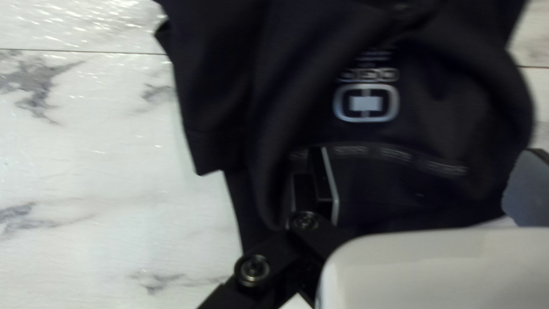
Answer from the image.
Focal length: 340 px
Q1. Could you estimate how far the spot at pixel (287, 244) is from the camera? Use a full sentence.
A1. The distance from the camera to the spot at pixel (287, 244) is 10.4 centimeters.

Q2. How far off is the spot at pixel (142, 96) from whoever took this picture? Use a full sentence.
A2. From the viewpoint of this photo, the spot at pixel (142, 96) is 25.3 centimeters away.

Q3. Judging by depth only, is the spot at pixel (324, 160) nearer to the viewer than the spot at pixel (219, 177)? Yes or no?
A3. Yes.

